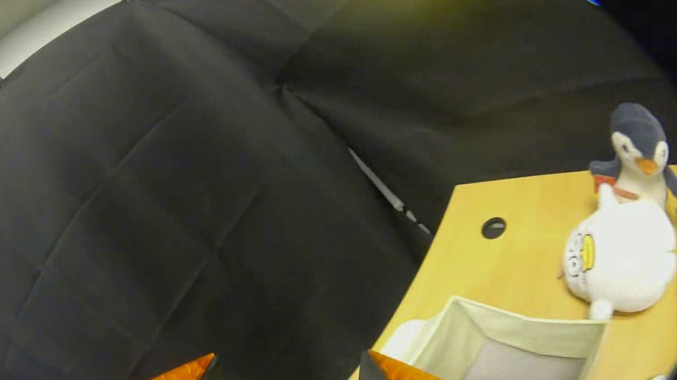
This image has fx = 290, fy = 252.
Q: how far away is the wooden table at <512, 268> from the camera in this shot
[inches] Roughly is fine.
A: Roughly 19 in
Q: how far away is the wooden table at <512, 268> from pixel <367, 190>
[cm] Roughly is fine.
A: Roughly 58 cm
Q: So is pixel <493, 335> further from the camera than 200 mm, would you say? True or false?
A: True
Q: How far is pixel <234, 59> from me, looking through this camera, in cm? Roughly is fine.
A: Roughly 84 cm
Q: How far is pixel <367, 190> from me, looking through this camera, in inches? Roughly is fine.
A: Roughly 39 in
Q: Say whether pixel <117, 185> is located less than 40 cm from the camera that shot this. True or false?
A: False
